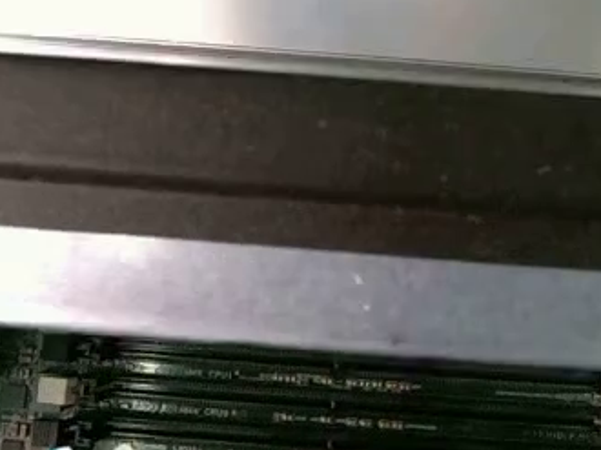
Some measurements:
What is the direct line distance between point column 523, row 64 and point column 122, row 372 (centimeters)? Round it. Approximately 15 centimeters.
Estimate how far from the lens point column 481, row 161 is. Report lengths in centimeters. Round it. Approximately 5 centimeters.
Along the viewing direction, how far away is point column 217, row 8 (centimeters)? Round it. Approximately 24 centimeters.
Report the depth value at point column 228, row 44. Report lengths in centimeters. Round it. Approximately 23 centimeters.
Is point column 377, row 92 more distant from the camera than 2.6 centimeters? Yes.
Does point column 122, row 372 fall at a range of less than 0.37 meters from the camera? Yes.
